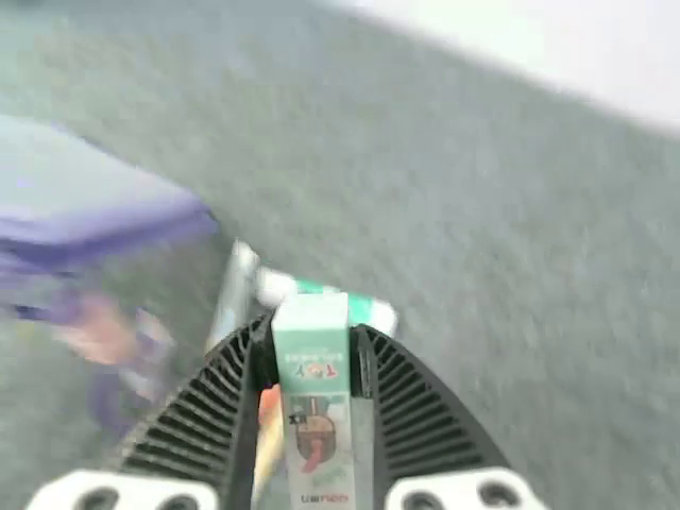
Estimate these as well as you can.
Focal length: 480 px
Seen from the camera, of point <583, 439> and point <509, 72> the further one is point <509, 72>.
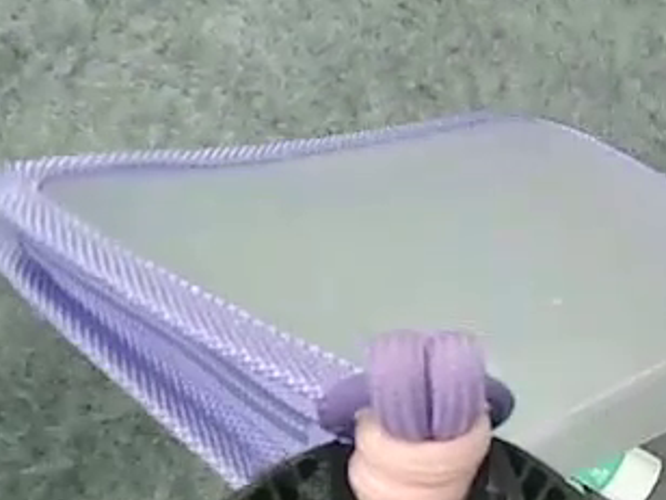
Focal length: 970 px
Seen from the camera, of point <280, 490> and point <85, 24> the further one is point <85, 24>.
